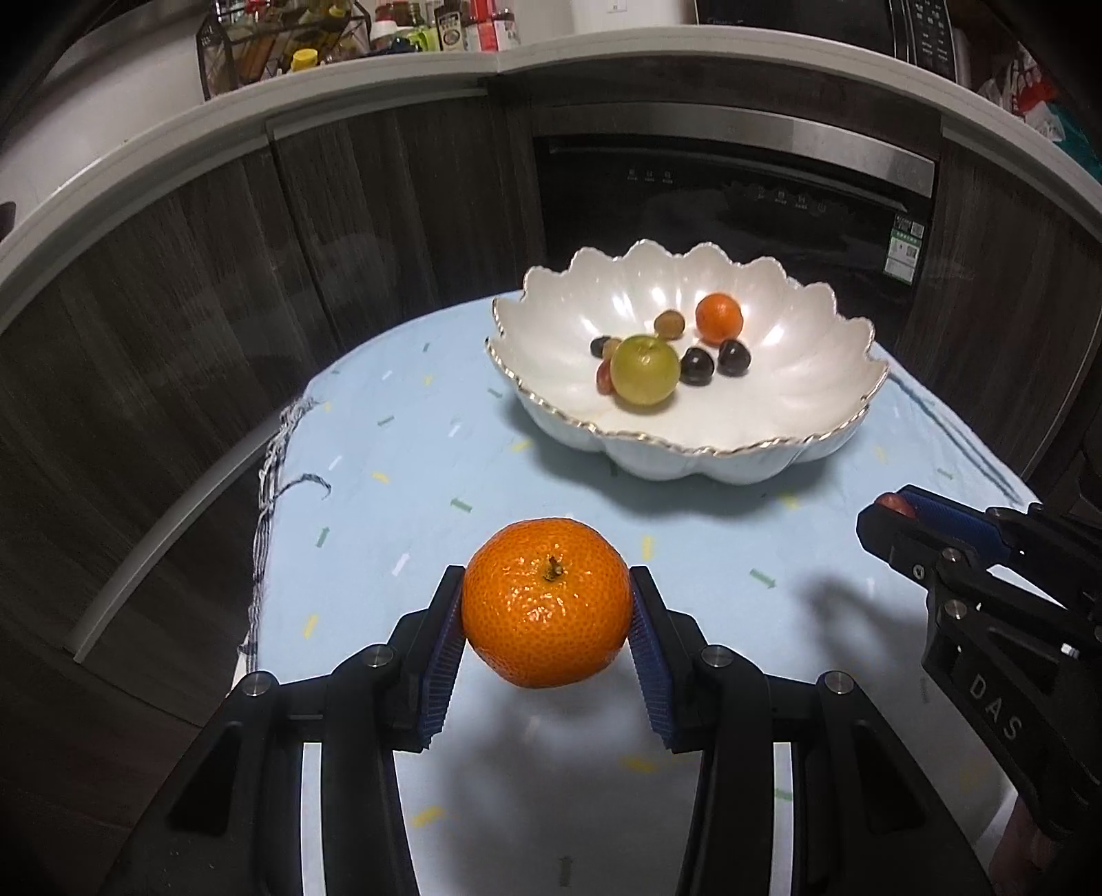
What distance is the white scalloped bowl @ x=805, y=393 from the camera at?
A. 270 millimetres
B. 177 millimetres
A. 270 millimetres

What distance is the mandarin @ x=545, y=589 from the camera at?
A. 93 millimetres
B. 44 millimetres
A. 93 millimetres

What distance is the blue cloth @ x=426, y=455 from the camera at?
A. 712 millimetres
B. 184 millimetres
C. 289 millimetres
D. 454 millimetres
C. 289 millimetres

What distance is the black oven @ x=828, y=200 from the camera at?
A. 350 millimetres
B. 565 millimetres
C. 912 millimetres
A. 350 millimetres

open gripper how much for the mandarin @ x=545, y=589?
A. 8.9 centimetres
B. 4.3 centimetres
B. 4.3 centimetres

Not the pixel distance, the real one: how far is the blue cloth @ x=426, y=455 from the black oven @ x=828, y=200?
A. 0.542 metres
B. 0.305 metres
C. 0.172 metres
A. 0.542 metres

